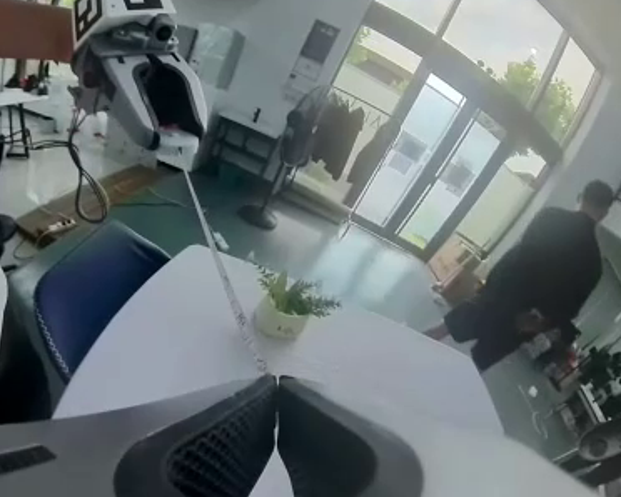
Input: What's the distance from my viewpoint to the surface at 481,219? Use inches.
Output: 151.7 inches
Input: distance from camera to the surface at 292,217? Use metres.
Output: 3.173 metres
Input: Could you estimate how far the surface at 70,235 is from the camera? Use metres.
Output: 1.207 metres
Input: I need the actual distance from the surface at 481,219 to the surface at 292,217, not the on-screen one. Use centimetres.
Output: 317.5 centimetres
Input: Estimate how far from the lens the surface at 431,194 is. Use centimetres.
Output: 368.3 centimetres
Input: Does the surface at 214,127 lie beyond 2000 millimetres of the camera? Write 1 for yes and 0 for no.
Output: 1
